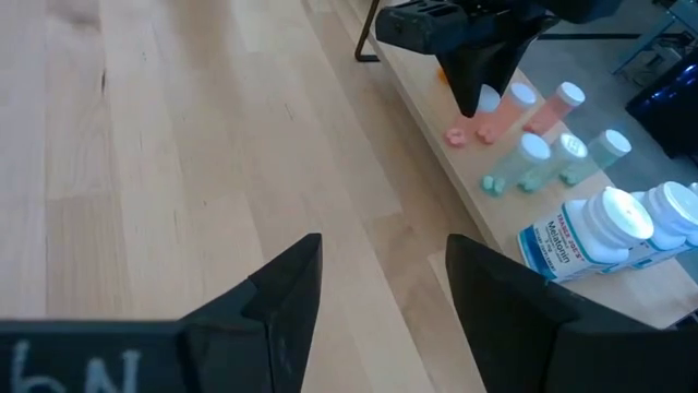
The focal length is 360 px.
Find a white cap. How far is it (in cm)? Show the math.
Position in the image: (570, 93)
Edge pixels: (561, 84), (580, 103)
Apparent size = sqrt((580 - 561)**2 + (103 - 84)**2) = 27 px
True size ~ 2.6 cm
Depth = focal length * true size / apparent size = 360 * 2.6 / 27 = 34.7 cm
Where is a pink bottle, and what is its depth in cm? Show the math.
Position in the image: (519, 97)
Edge pixels: (486, 143), (528, 86)
Apparent size = sqrt((528 - 486)**2 + (143 - 86)**2) = 71 px
True size ~ 6.5 cm
Depth = focal length * true size / apparent size = 360 * 6.5 / 71 = 33.0 cm
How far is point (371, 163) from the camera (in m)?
0.369
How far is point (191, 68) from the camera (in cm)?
37.0
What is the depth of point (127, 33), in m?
0.370
